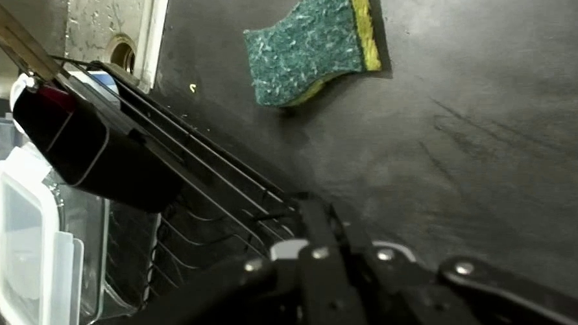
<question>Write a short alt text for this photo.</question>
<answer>A robot gripper above a dark counter with a green and yellow sponge, beside a black wire dish rack holding clear containers.</answer>
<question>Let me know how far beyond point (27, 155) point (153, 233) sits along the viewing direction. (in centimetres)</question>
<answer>approx. 6.8 cm</answer>
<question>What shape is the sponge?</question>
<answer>It is roughly rectangular, with sides that curve inward at the middle.</answer>
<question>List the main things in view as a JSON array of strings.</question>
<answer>["sponge", "dark counter", "black wire dish rack", "black utensil holder", "clear plastic container", "black gripper"]</answer>
